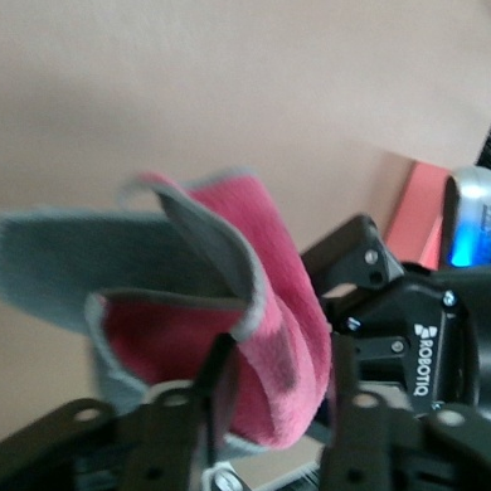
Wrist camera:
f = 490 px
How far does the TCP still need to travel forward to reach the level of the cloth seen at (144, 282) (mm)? About 8 mm, forward only.
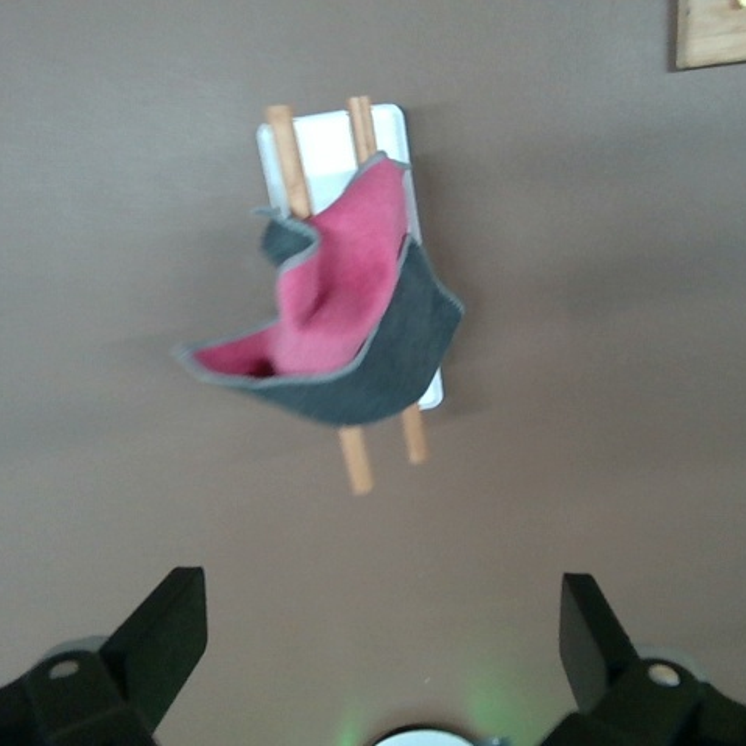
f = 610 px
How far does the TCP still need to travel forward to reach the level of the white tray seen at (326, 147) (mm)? About 298 mm, forward only.
